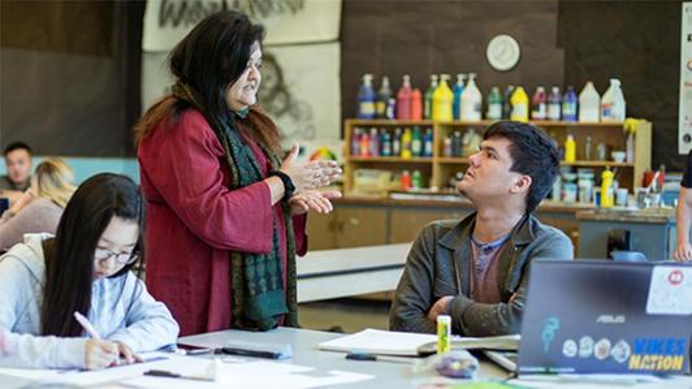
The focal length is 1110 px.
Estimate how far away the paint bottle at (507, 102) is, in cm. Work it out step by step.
Edge pixels: (510, 84), (504, 119)
Physical size ≈ 26.5 cm
Size in pixels = √((510 - 504)² + (119 - 84)²) = 36 px
Depth = focal length · physical size / size in pixels = 1110 · 26.5 / 36 = 817.1 cm
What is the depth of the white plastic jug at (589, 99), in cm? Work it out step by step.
Edge pixels: (589, 81), (589, 123)
Physical size ≈ 30.1 cm
Size in pixels = 123 - 81 = 42 px
Depth = focal length · physical size / size in pixels = 1110 · 30.1 / 42 = 795.5 cm
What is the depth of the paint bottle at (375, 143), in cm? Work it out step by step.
Edge pixels: (374, 127), (374, 156)
Physical size ≈ 23.5 cm
Size in pixels = 156 - 127 = 29 px
Depth = focal length · physical size / size in pixels = 1110 · 23.5 / 29 = 899.5 cm
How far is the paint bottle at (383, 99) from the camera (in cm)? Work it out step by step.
Edge pixels: (387, 75), (380, 118)
Physical size ≈ 34.3 cm
Size in pixels = √((387 - 380)² + (118 - 75)²) = 44 px
Depth = focal length · physical size / size in pixels = 1110 · 34.3 / 44 = 865.3 cm
